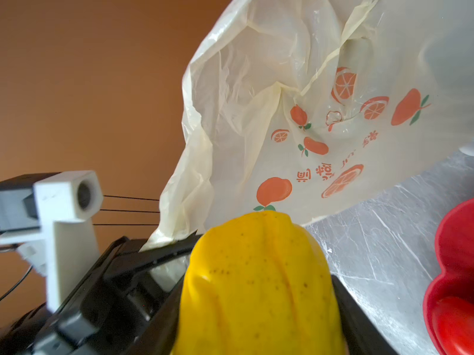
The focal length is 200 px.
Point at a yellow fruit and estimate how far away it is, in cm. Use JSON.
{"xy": [258, 303], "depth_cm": 6.2}
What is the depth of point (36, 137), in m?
0.398
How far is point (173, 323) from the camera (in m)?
0.063
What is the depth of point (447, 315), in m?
0.176
